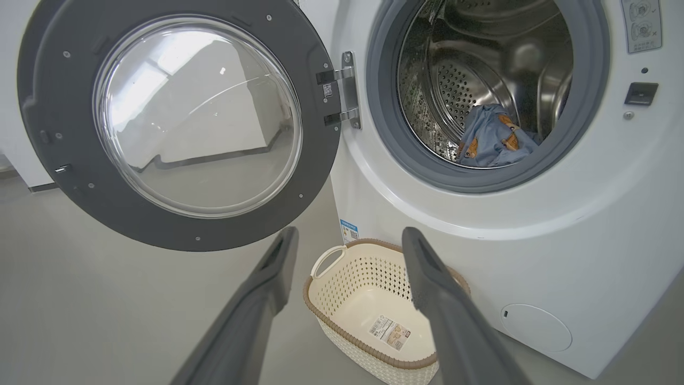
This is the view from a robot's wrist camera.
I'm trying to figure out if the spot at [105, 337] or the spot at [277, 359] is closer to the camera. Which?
the spot at [277, 359]

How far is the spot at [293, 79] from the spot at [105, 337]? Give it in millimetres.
750 millimetres

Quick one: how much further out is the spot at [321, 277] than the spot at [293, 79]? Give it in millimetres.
123 millimetres

